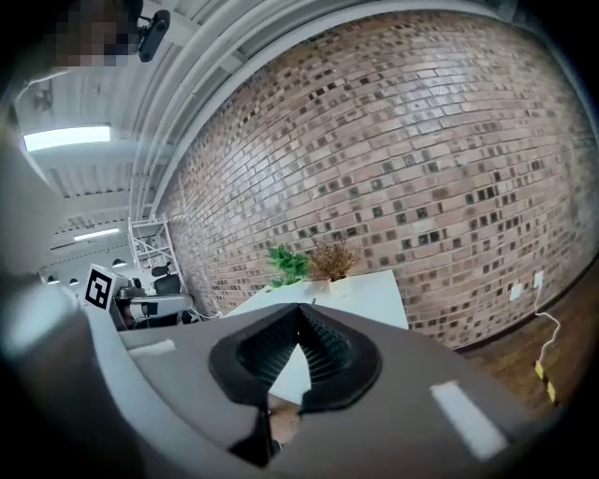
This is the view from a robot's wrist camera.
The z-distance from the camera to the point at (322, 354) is 0.070 meters.
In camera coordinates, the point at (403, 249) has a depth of 0.563 meters.
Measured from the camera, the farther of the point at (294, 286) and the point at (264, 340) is the point at (294, 286).
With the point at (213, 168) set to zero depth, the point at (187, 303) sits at -0.847 meters.
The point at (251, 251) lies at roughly 0.982 meters from the camera.
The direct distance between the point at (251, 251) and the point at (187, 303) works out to 0.818 meters.
